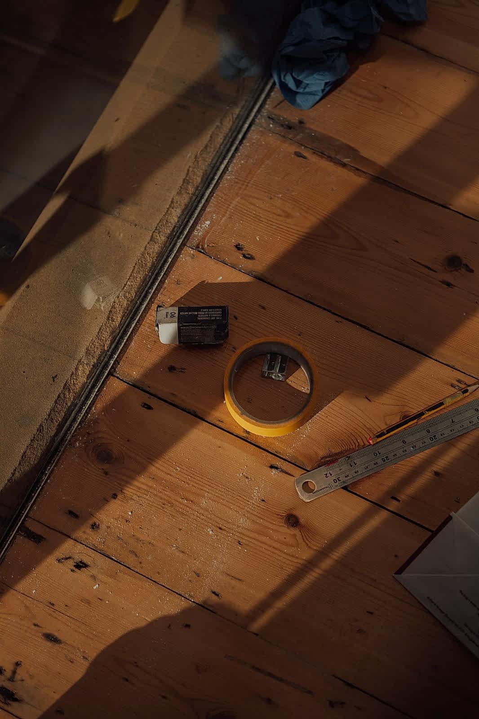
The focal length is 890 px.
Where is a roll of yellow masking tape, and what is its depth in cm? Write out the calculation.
Location: (256, 352)
Edge pixels: (269, 337), (270, 437)
Size in pixels = √((270 - 269)² + (437 - 337)²) = 100 px
True size ≈ 8.9 cm
Distance from the camera = focal length × true size / size in pixels = 890 × 8.9 / 100 = 79.2 cm
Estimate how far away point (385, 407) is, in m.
0.818
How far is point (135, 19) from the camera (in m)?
0.764
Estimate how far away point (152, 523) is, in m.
0.800
